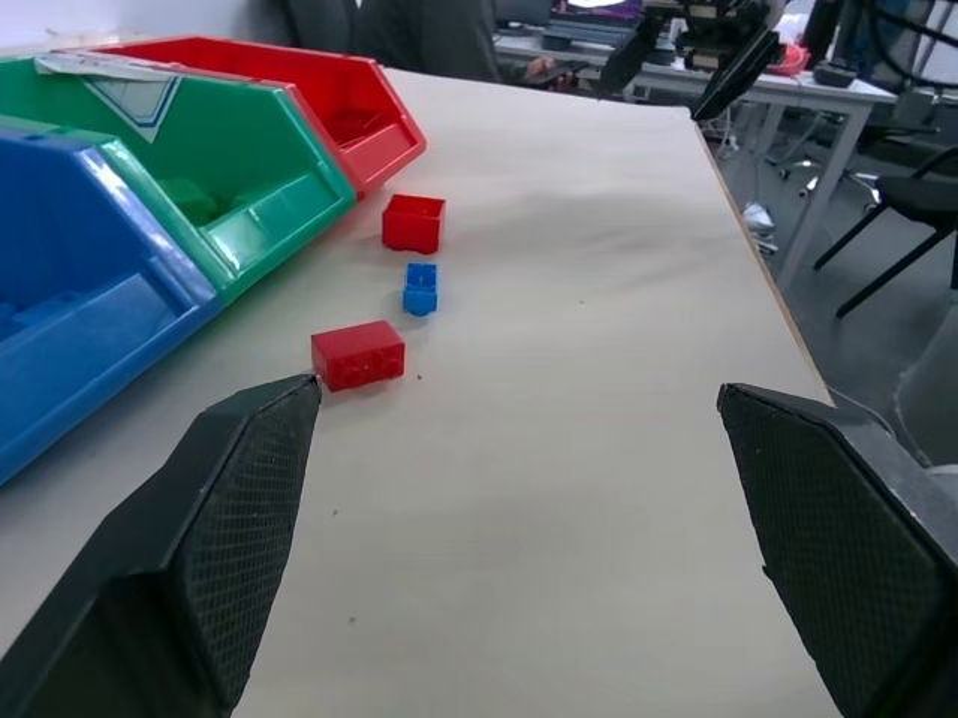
Q: In the camera image, which one lacks the other on its right side: the blue block at 101,292 or the red block at 361,355?
A: the red block
Q: A lid slides in horizontally and hides the blue block at 101,292 only after hiding the red block at 361,355. From which side of the image does it enter: left or right?
A: right
